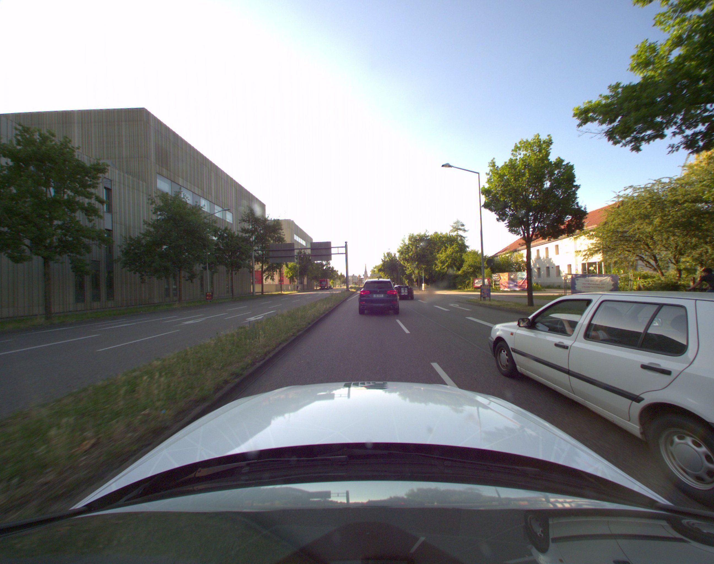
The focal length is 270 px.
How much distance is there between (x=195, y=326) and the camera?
10.5 m

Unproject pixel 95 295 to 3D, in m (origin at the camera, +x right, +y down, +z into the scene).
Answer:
(-23.74, 1.30, 23.85)

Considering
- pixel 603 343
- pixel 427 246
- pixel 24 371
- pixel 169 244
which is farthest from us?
pixel 427 246

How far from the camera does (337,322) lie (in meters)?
10.4

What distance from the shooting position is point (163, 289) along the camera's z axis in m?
31.8

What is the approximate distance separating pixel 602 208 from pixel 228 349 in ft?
72.0

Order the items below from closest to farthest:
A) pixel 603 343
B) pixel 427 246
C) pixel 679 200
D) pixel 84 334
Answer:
1. pixel 603 343
2. pixel 84 334
3. pixel 679 200
4. pixel 427 246

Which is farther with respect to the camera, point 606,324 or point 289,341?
point 289,341

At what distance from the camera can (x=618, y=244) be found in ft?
57.3

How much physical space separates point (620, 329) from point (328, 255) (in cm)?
4019

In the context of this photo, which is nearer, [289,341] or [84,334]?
[289,341]

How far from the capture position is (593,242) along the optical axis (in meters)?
17.8

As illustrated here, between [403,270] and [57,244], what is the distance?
154 ft

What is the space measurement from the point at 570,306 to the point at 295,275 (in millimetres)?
64245

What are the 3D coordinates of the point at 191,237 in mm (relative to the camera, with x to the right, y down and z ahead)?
(-14973, -3743, 23455)

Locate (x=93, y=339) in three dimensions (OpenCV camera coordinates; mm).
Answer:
(-8623, 1879, 8583)

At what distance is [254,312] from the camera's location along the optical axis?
15.5 metres

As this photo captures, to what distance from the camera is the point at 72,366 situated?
5358 mm

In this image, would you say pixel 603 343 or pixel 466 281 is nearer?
pixel 603 343

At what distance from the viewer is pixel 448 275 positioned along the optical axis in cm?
5342

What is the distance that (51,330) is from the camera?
12.3 meters

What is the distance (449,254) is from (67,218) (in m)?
51.4

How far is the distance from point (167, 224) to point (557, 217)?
87.1ft
